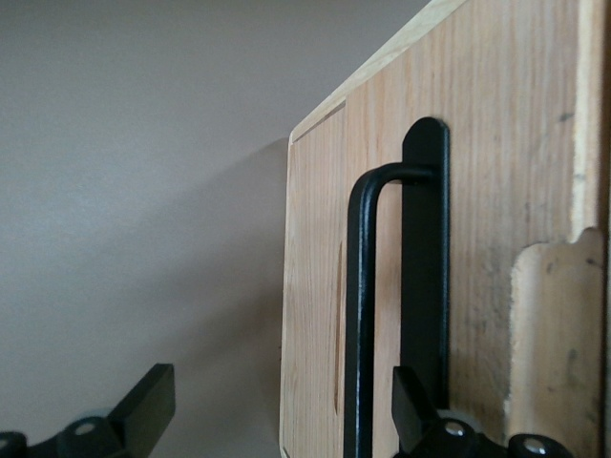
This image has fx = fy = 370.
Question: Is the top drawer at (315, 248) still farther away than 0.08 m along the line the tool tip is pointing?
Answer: Yes

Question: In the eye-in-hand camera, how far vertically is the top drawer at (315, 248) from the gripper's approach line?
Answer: That's 0.017 m up, gripper frame.

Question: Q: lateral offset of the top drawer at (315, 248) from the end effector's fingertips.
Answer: Estimate: 0.019 m to the right.

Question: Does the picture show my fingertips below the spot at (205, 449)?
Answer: No.

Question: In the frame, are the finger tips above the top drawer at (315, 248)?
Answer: No.

